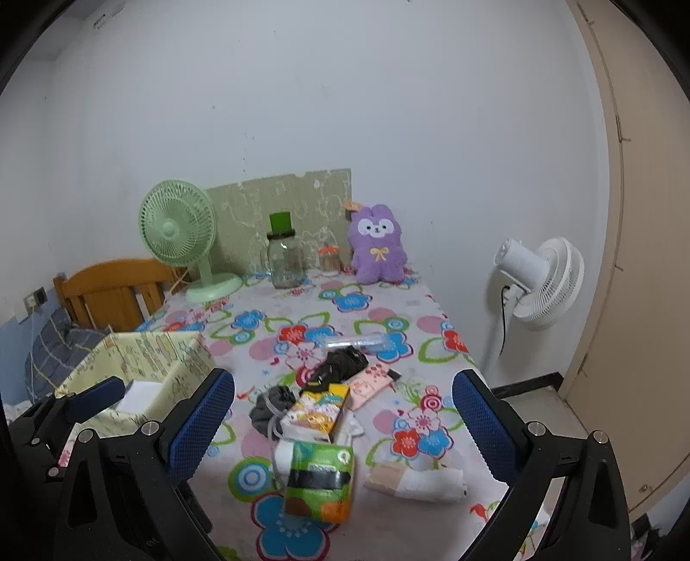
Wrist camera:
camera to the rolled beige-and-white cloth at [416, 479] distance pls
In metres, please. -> 0.194 metres
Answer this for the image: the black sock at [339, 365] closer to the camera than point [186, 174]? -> Yes
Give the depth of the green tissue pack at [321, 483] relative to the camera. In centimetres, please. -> 18.3 centimetres
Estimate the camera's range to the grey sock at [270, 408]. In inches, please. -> 10.2 inches
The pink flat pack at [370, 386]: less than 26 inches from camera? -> Yes
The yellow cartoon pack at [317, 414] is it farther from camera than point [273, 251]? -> No
